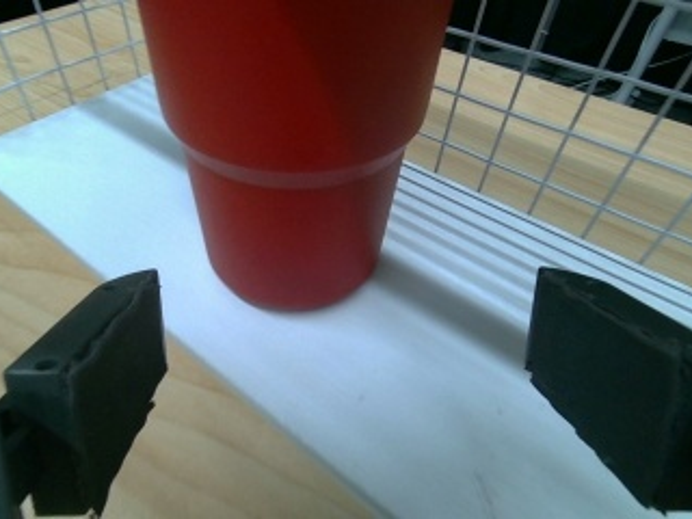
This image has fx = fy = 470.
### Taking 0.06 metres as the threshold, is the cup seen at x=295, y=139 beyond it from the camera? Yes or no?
Yes

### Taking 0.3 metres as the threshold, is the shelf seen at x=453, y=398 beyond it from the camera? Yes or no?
No

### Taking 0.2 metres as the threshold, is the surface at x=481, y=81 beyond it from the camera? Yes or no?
Yes

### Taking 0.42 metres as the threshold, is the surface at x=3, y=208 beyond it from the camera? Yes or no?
No

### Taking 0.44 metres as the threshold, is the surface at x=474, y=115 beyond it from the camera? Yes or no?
No

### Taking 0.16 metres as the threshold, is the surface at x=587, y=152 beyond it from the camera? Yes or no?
Yes

